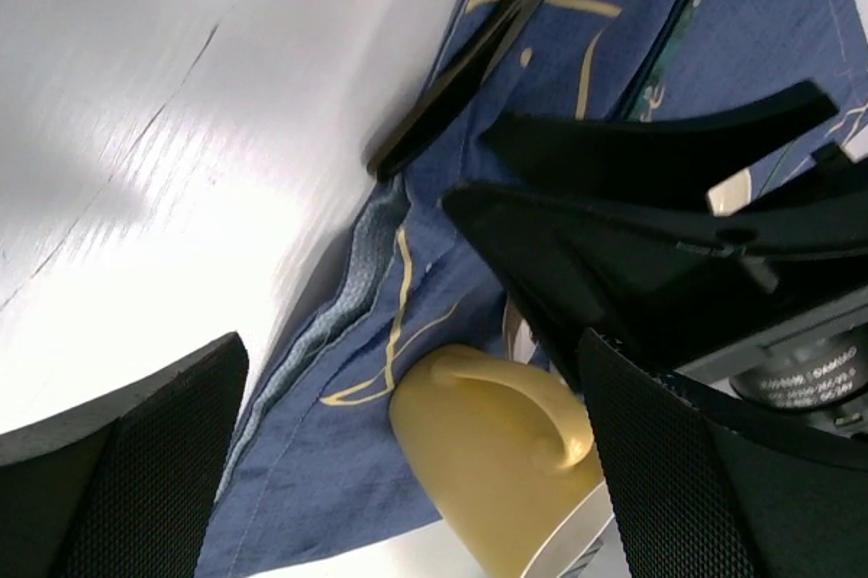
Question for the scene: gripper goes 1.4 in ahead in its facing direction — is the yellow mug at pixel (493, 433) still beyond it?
no

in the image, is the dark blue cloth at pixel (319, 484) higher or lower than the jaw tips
lower

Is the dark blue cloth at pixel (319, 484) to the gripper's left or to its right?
left

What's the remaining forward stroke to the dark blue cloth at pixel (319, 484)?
about 1.4 cm

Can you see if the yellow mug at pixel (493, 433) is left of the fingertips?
no

